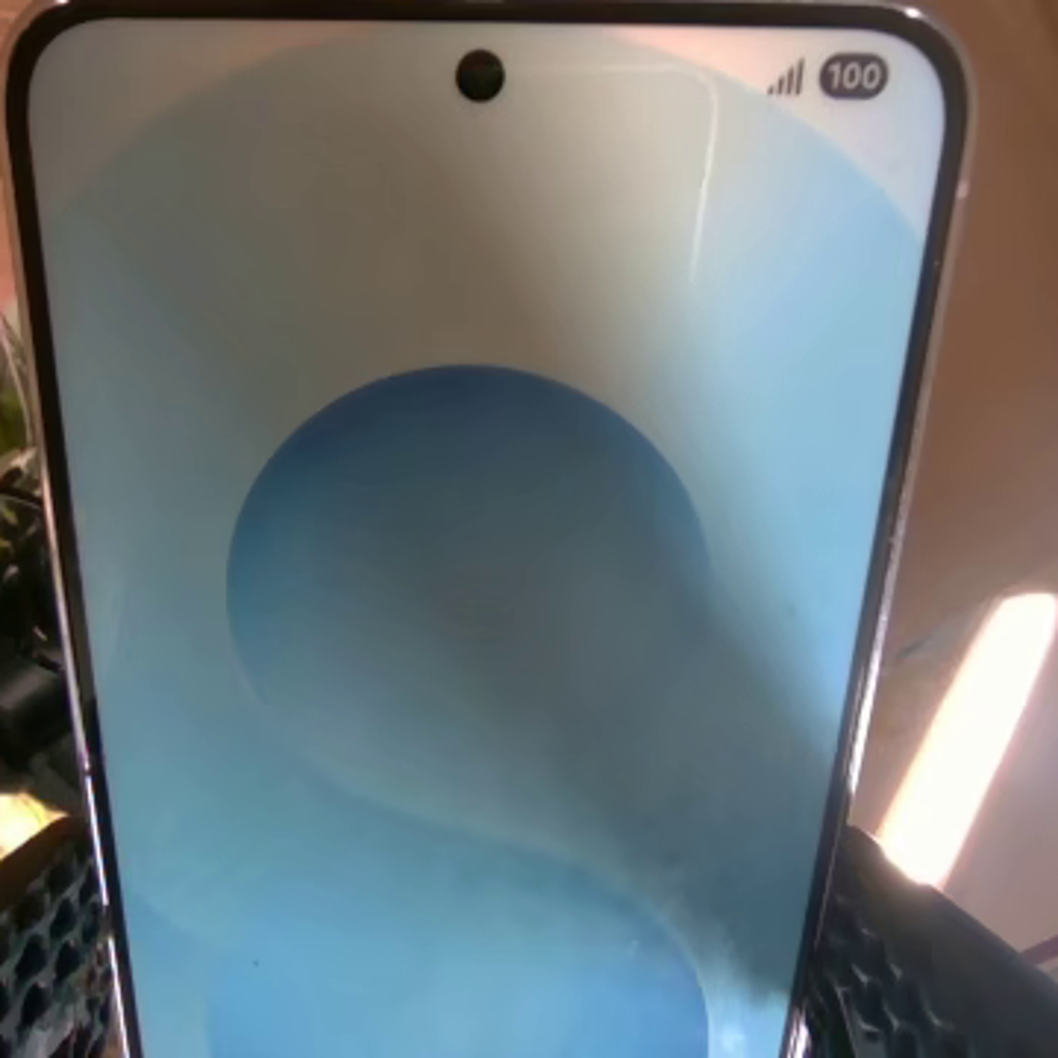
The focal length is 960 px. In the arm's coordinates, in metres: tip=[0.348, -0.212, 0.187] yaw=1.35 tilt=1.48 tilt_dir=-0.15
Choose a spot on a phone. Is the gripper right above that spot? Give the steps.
Phone: at (477, 263)
Going straight down, the gripper lands at: (441, 856)
Error right in the picture: about 0.038 m
Error up in the picture: about 0.004 m
Picture right, in the arm's axes = (cos(yaw), sin(yaw)) = (cos(1.35), sin(1.35)) = (0.219, 0.976)
Picture up, in the arm's axes = (-sin(yaw), cos(yaw)) = (-0.976, 0.219)
Move = error right * picture right + error up * picture up = 0.038 * (0.219, 0.976) + 0.004 * (-0.976, 0.219) = (0.004, 0.038) m
Goal = tip + move = (0.348, -0.212) + (0.004, 0.038) = (0.352, -0.174) m
Distance to move = sqrt(0.004^2 + 0.038^2) = 0.038 m
Lined up (within 0.02 m)? 0.038 >= 0.02, so no
